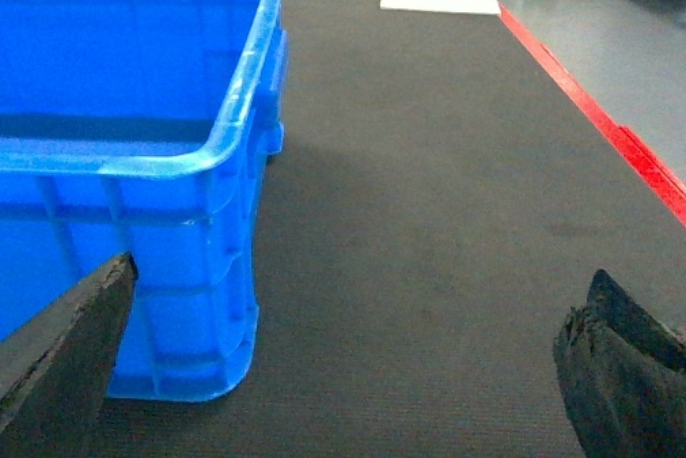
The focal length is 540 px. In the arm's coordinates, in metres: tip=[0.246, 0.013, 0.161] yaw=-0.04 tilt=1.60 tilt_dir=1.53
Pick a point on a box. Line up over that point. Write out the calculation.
Box: pixel (30, 222)
Going straight down, the gripper lands: below the image
Gap right in the image ≈ -0.128 m
Gap up in the image ≈ 0.114 m
Image right, in the arm's axes = (cos(yaw), sin(yaw)) = (cos(-0.04), sin(-0.04)) = (0.999, -0.040)
Image up, in the arm's axes = (-sin(yaw), cos(yaw)) = (0.040, 0.999)
Move = gap right * image right + gap up * image up = -0.128 * (0.999, -0.040) + 0.114 * (0.040, 0.999) = (-0.123, 0.119) m
Goal = tip + move = (0.246, 0.013) + (-0.123, 0.119) = (0.123, 0.132) m
Distance to move = sqrt((-0.123)^2 + 0.119^2) = 0.171 m
Lined up before moving (within 0.02 m)? 0.171 >= 0.02, so no
